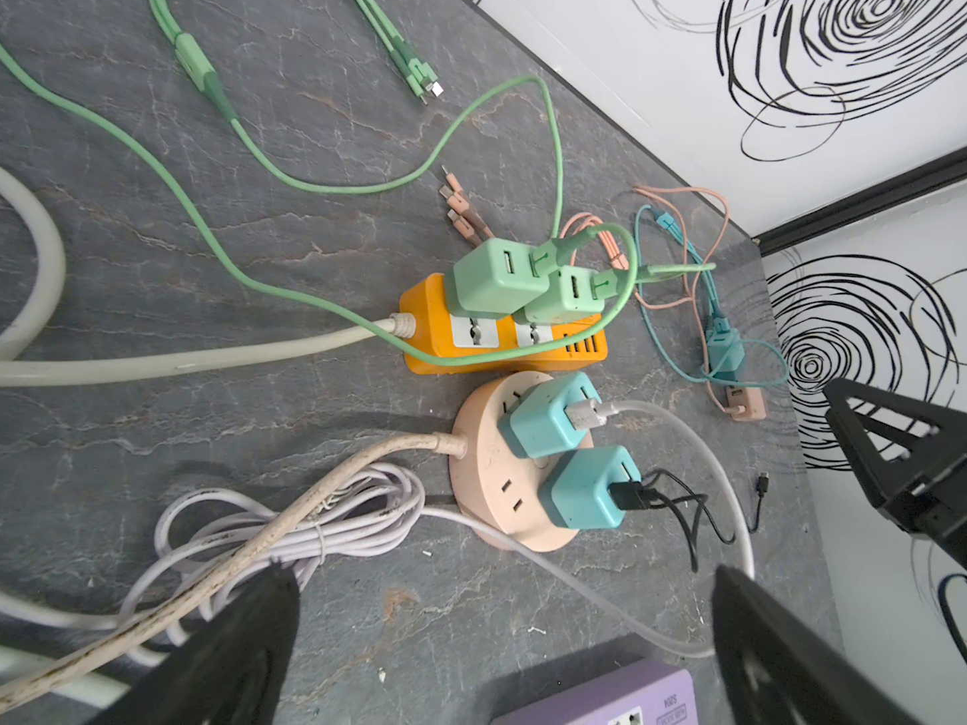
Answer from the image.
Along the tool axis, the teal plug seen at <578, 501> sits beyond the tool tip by 0.12 m.
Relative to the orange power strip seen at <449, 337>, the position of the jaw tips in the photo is lower.
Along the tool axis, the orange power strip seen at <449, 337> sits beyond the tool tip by 0.16 m.
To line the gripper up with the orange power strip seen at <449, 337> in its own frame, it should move 0.03 m to the left and 0.03 m down.
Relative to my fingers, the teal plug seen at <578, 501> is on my right.
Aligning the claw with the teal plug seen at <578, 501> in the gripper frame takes 0.04 m to the right and 0.10 m down.
